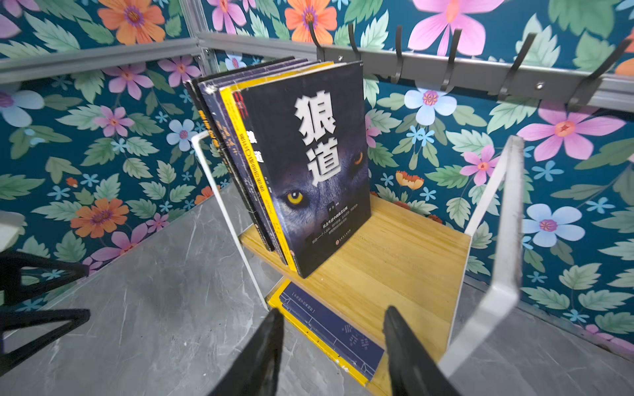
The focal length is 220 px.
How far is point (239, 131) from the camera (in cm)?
20.6
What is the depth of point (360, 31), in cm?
39.2
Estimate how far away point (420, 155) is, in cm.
45.5
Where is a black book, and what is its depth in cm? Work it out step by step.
Position in the image: (308, 178)
Edge pixels: (289, 75), (351, 235)
Apparent span = √((351 - 289)² + (235 - 75)²) = 172 px
True span ≈ 21.3 cm
Depth = focal length × true span / apparent span = 220 × 21.3 / 172 = 27.2 cm
